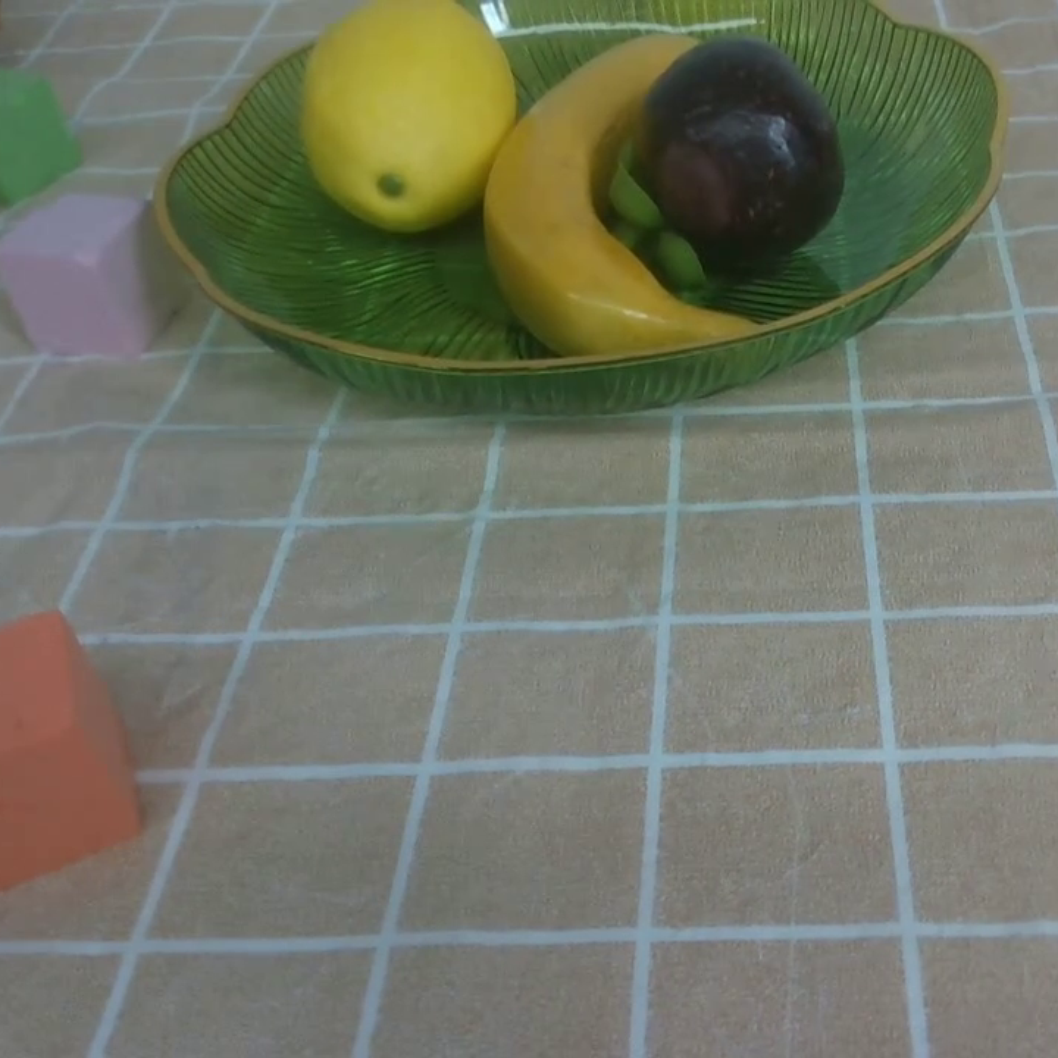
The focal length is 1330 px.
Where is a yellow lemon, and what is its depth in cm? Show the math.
Position in the image: (407, 109)
Endpoints: (300, 116), (516, 116)
Apparent span = 516 − 300 = 216 px
Real span ≈ 6.3 cm
Depth = focal length × real span ÷ apparent span = 1330 × 6.3 ÷ 216 = 38.8 cm
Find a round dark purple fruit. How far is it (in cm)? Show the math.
Position in the image: (745, 147)
Endpoints: (671, 67), (807, 241)
Apparent span = √((807 − 671)² + (241 − 67)²) = 221 px
Real span ≈ 6.0 cm
Depth = focal length × real span ÷ apparent span = 1330 × 6.0 ÷ 221 = 36.1 cm
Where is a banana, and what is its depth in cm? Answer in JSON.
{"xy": [554, 237], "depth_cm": 35.5}
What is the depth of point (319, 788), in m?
0.273
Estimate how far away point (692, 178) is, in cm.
35.4
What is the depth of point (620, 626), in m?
0.299
